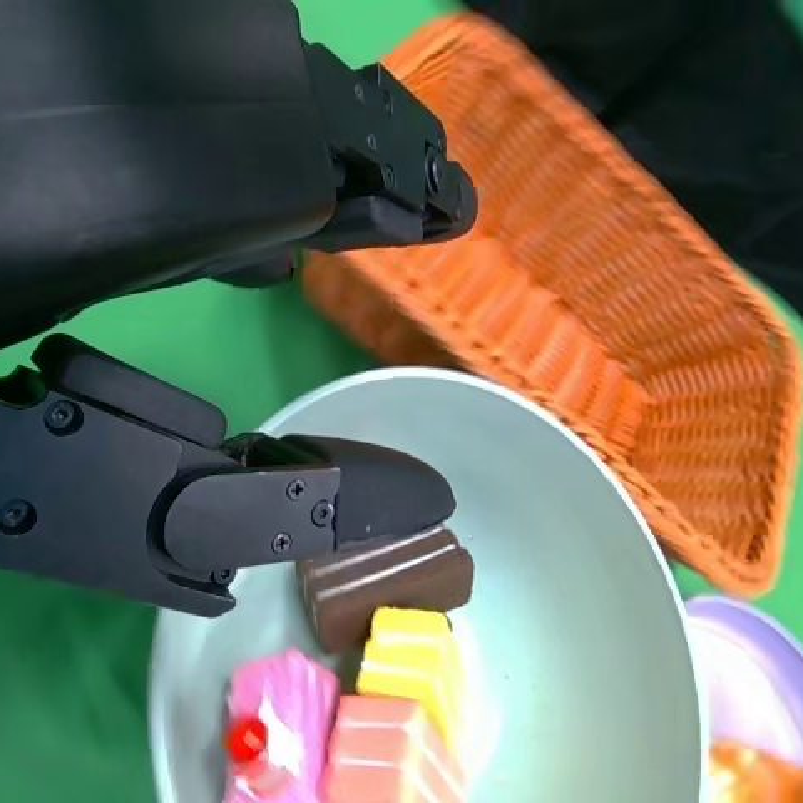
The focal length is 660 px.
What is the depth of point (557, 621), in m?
0.289
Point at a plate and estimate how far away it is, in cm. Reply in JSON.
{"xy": [777, 686], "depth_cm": 37.5}
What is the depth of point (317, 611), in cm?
24.5
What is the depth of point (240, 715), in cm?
21.4
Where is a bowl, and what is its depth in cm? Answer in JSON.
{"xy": [591, 603], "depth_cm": 28.0}
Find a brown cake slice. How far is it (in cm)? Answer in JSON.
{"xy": [382, 588], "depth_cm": 24.9}
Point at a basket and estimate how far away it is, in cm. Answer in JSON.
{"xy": [606, 300], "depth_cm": 41.1}
